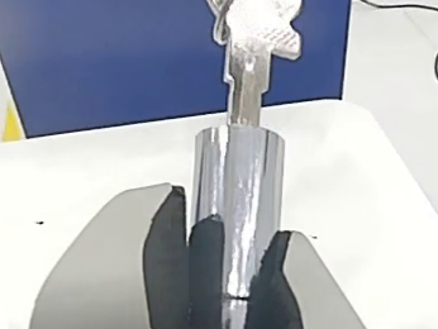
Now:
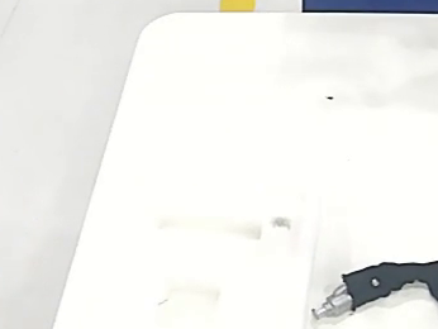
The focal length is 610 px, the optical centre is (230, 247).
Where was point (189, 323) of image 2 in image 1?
out of view
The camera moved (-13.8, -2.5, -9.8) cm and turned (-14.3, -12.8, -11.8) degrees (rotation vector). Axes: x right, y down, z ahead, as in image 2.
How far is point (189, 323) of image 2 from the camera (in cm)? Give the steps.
In image 1: out of view, so can't triangulate
Depth by eye ≈ 50.1 cm
